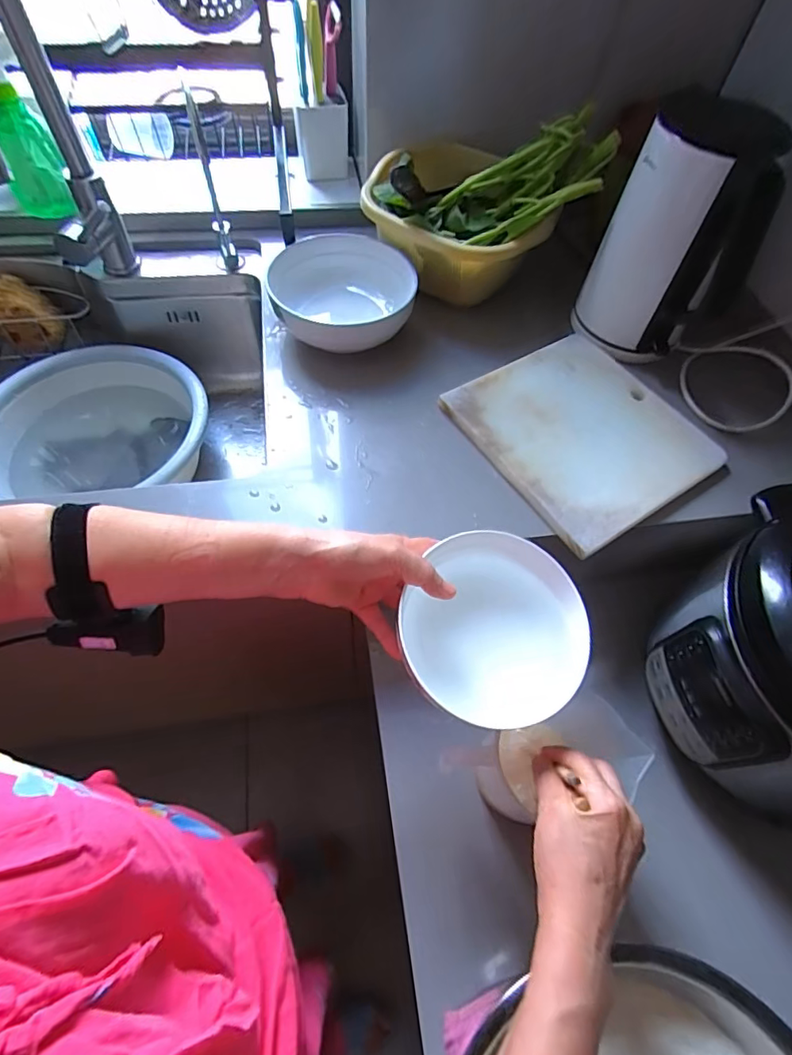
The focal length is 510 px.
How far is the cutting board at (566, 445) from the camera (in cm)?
58.9
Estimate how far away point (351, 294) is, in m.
0.619
